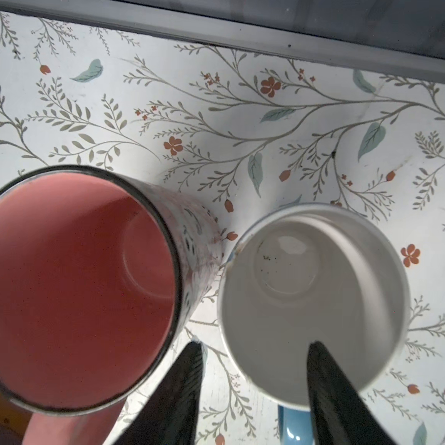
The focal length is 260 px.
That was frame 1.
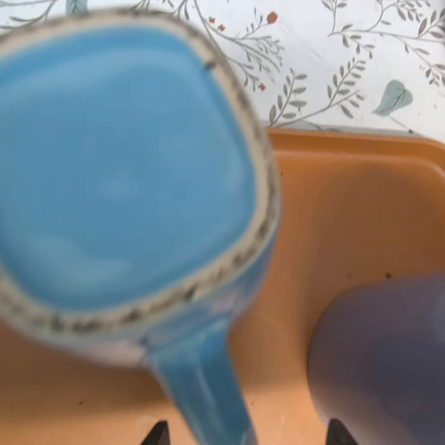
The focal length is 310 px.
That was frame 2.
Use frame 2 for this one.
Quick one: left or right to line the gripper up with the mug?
Left.
